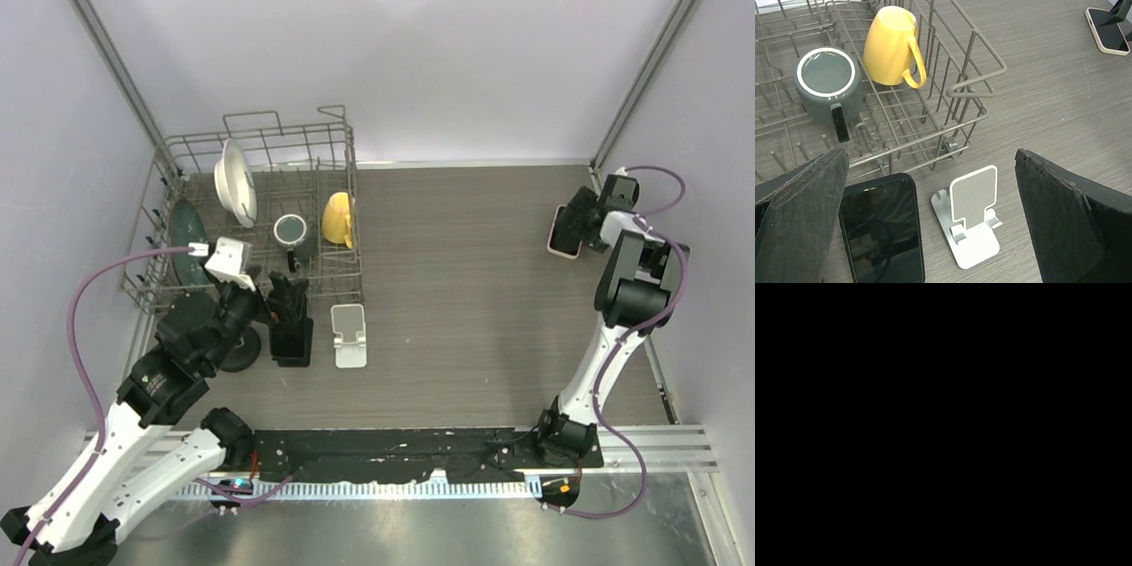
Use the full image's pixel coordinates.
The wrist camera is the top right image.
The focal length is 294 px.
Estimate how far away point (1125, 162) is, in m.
0.525
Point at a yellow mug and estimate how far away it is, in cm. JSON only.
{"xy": [893, 46], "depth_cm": 42.0}
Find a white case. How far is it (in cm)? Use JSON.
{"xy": [1107, 30], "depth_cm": 71.0}
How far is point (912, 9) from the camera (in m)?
0.656
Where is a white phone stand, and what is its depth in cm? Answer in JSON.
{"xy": [970, 216], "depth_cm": 36.9}
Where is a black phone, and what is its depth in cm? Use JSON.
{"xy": [882, 234], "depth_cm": 28.5}
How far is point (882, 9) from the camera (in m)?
0.420
